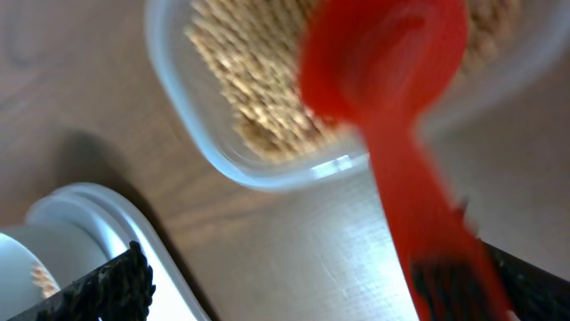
In camera coordinates, pixel <533, 276> has a depth of 6 cm.
The distance of pixel <517, 61> from pixel <252, 209> is about 19 cm.
Measured point to point, pixel <289, 87> and pixel <185, 280> are 22 cm apart.
Between pixel <517, 61> and pixel <103, 300>, the one lying at greater depth is pixel <517, 61>.
